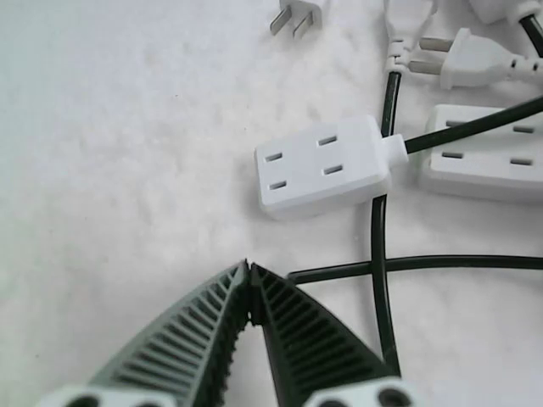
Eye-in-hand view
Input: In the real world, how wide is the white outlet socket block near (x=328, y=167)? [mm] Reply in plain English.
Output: To grasp the white outlet socket block near (x=328, y=167), the gripper must open about 31mm.
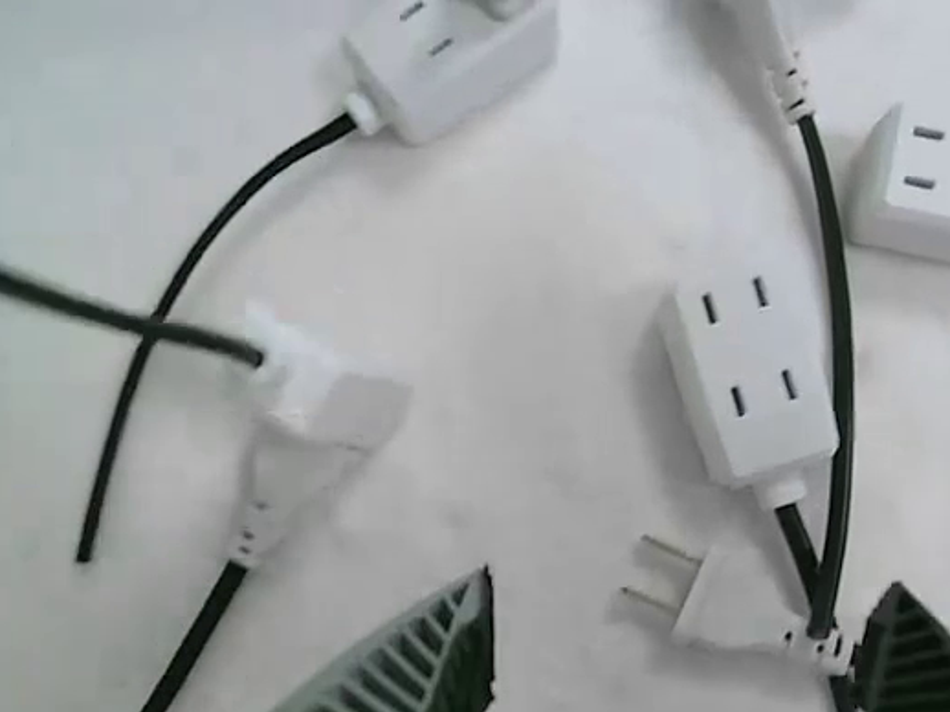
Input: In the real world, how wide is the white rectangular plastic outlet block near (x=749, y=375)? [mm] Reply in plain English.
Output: To grasp the white rectangular plastic outlet block near (x=749, y=375), the gripper must open about 28mm.
